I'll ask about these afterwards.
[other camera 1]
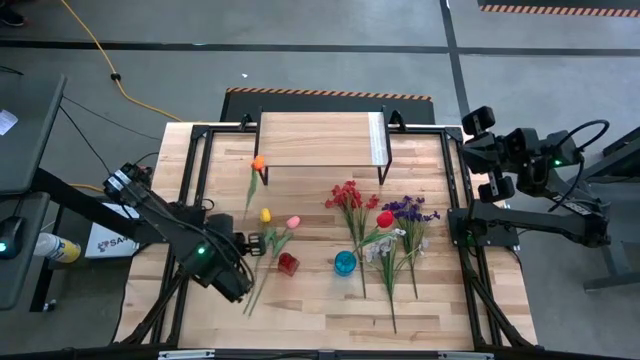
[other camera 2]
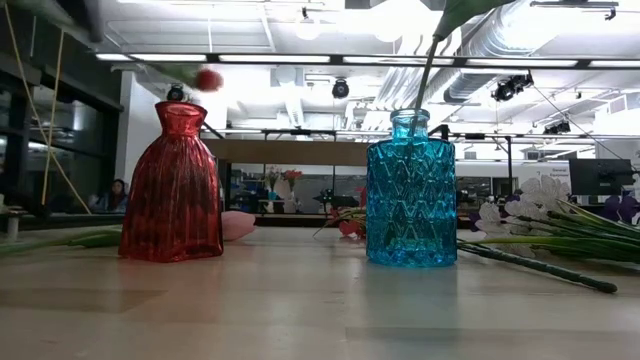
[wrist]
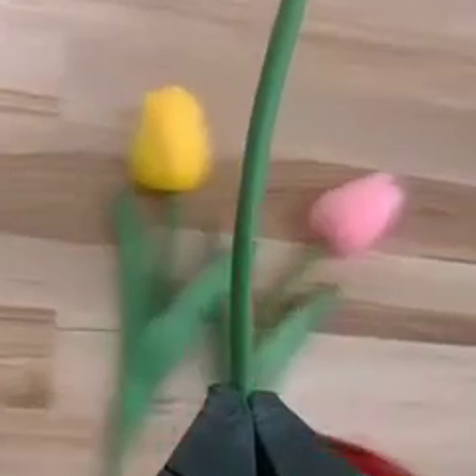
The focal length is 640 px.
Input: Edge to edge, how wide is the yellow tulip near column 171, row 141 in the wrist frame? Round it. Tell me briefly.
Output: Best guess: 3 centimeters.
